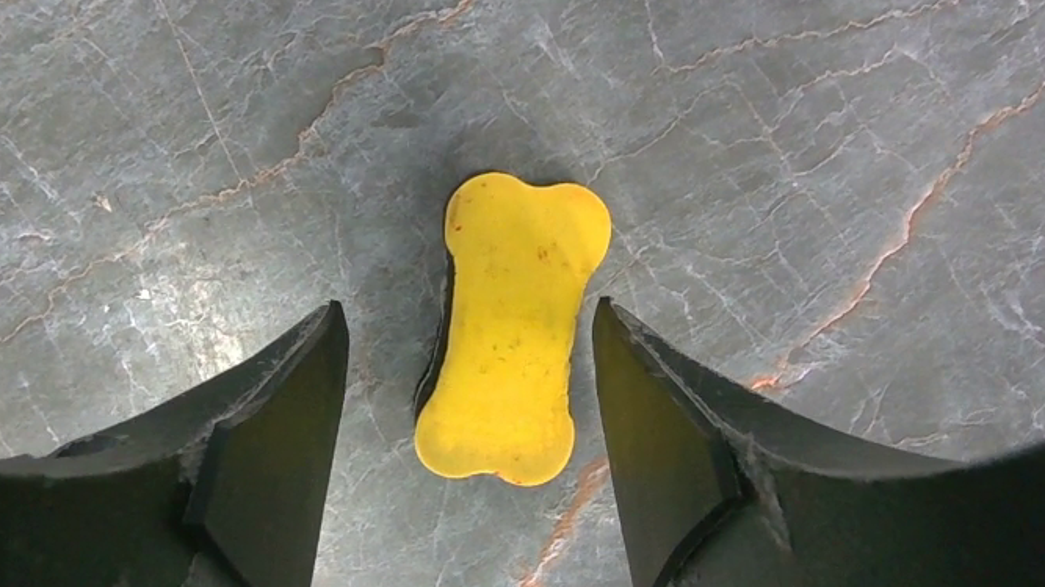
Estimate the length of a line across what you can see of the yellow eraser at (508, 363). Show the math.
Physical size ≈ 6.6 cm
Endpoints: (493, 473), (533, 186)
Apparent size = √((533 − 493)² + (473 − 186)²) = 290 px
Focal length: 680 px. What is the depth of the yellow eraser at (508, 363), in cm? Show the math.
Distance from the camera = focal length × physical size / apparent size = 680 × 6.6 / 290 = 15.5 cm
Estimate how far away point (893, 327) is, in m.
0.180
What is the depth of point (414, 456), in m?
0.175
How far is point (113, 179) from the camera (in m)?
0.163
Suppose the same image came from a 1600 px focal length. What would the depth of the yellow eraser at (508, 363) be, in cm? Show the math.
Distance from the camera = focal length × physical size / apparent size = 1600 × 6.6 / 290 = 36.4 cm
